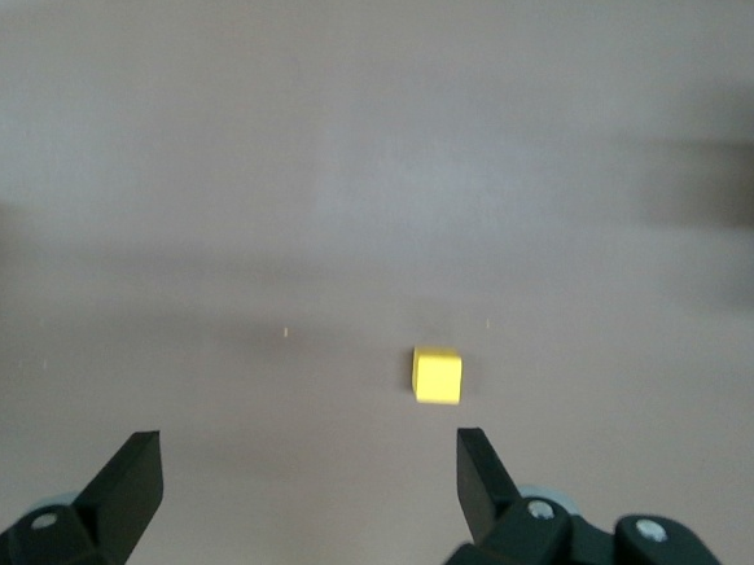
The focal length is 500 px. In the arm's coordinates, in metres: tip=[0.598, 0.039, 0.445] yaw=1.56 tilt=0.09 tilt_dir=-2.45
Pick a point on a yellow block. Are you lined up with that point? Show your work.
Yellow block: at (438, 364)
Going straight down, the gripper lands at: (353, 288)
Offset right in the image ≈ 0.098 m
Offset up in the image ≈ -0.083 m
Image right, in the arm's axes = (cos(yaw), sin(yaw)) = (cos(1.56), sin(1.56)) = (0.011, 1.000)
Image up, in the arm's axes = (-sin(yaw), cos(yaw)) = (-1.000, 0.011)
Move = offset right · image right + offset up · image up = 0.098 · (0.011, 1.000) + (-0.083) · (-1.000, 0.011) = (0.084, 0.097) m
Goal = tip + move = (0.598, 0.039) + (0.084, 0.097) = (0.682, 0.136) m
Distance to move = √(0.084² + 0.097²) = 0.128 m
Lined up (within 0.02 m)? 0.128 ≥ 0.02, so no
